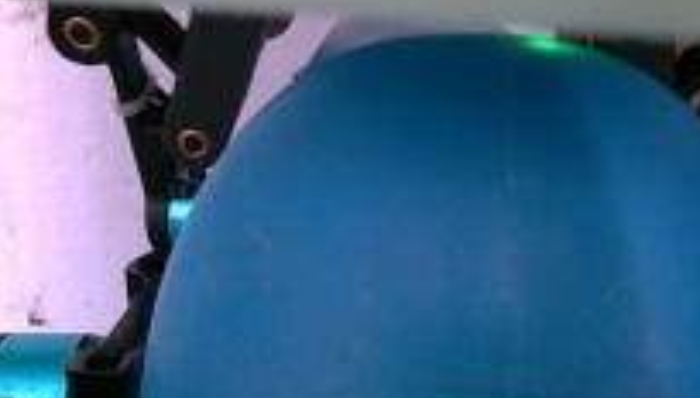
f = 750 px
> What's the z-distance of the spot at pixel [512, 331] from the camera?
6.9 centimeters
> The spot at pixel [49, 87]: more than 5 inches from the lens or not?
yes
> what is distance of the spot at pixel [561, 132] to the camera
7.4 centimeters
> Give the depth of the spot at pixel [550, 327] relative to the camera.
6.9 centimeters
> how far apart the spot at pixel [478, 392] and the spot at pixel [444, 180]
2.0 centimeters
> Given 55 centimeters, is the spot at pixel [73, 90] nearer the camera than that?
yes
